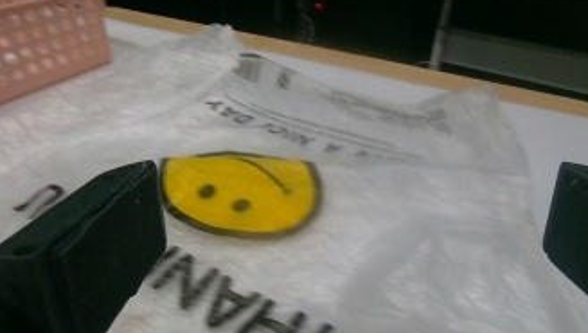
[request] Depth check: is the spot at pixel (x=159, y=303) in front of the spot at pixel (x=569, y=170) from the camera's point of view? (Y/N)
[reply] N
[request] Okay, the spot at pixel (x=200, y=15) versus the spot at pixel (x=44, y=62): which one's closer to the camera? Answer in a sentence.
[reply] That's the spot at pixel (x=44, y=62).
[request] What's the z-distance of the spot at pixel (x=401, y=17) from the camera? Round it. Tell me briefly.
[reply] Somewhere near 165 centimetres.
[request] I need to know if the spot at pixel (x=414, y=153) is closer than 60 centimetres to the camera. (Y/N)
[reply] Y
[request] Tell me the distance between the spot at pixel (x=44, y=62) and the spot at pixel (x=569, y=170). Round it. Tell me briefly.
[reply] ~45 centimetres
[request] Estimate the distance that separates the spot at pixel (x=414, y=153) and the spot at pixel (x=286, y=254). Round it. Tell me briefly.
[reply] Best guess: 13 centimetres.
[request] In the actual world, the spot at pixel (x=401, y=17) is how far from the spot at pixel (x=200, y=15)? Round it. Tell me briefly.
[reply] ~83 centimetres
